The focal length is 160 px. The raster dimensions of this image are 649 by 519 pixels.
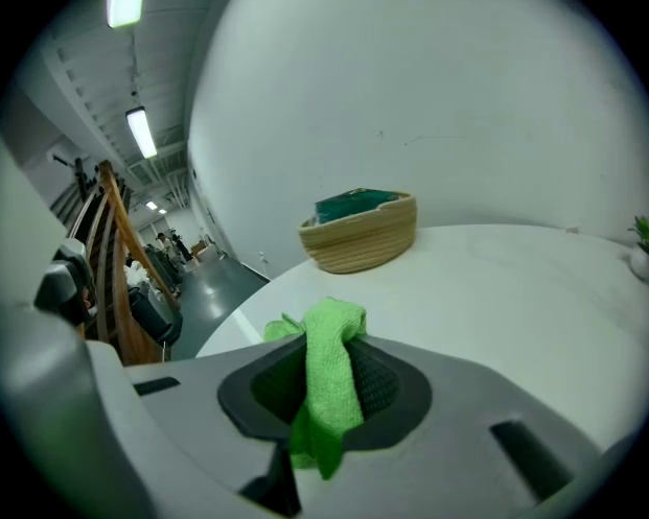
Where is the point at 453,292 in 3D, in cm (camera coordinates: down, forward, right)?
(4.0, 15.2, 15.0)

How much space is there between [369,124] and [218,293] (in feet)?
7.832

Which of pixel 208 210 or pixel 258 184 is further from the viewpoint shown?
pixel 208 210

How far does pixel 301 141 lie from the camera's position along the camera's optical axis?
1.541ft

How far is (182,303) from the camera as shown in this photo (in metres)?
1.945

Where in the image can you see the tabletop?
(491, 296)

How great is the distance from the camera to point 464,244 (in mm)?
212

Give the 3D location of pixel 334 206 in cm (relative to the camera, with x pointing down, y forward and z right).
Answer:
(-8.7, 24.8, 1.7)

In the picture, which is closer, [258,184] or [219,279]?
[258,184]

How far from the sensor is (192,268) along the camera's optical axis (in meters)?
3.277

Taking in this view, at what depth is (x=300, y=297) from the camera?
0.234 metres

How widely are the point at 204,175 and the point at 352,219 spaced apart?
2.438 meters

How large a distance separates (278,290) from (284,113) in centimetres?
61.6

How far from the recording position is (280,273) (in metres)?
1.285

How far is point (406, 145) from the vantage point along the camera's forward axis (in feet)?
0.947

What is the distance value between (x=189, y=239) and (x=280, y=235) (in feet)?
14.489

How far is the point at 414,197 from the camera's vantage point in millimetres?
240

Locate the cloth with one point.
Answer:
[329, 373]

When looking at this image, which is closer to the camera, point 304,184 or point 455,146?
point 455,146
